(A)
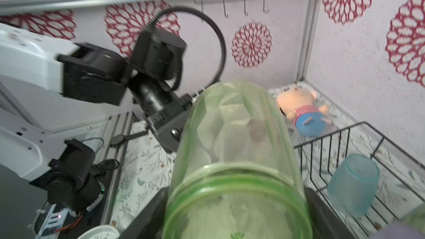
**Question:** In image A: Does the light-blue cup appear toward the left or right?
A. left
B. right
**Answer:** B

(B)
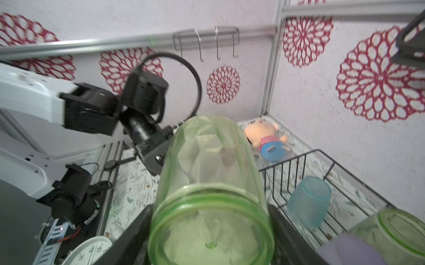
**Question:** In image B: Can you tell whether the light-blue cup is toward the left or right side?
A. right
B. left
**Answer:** A

